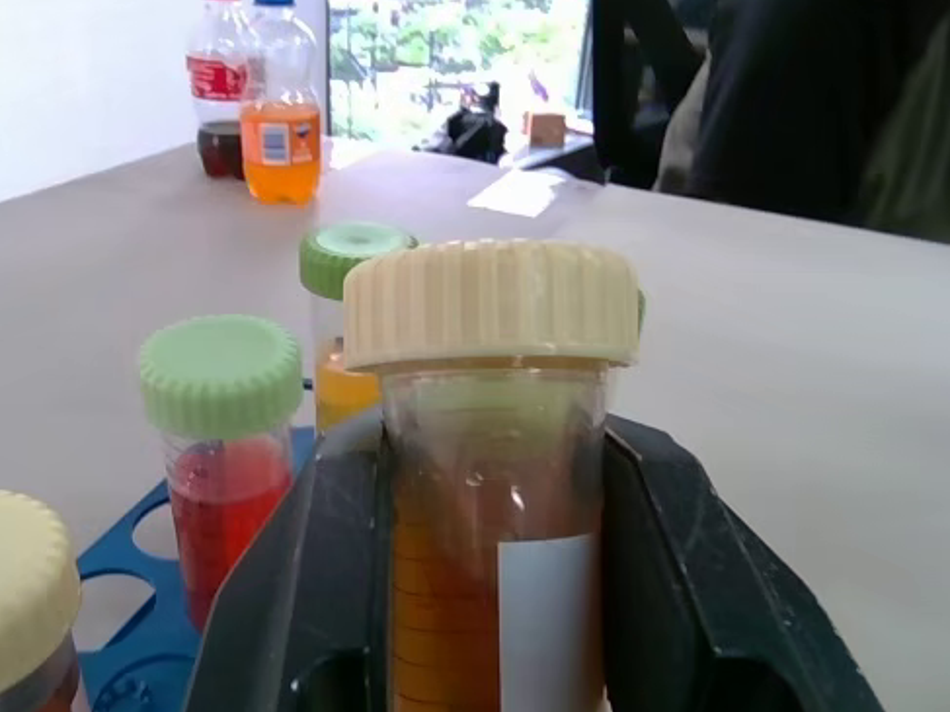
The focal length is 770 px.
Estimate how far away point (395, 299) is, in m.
0.079
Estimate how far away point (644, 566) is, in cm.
7.2
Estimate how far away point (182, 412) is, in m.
0.154
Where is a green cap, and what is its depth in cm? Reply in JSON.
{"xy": [219, 377], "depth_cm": 15.5}
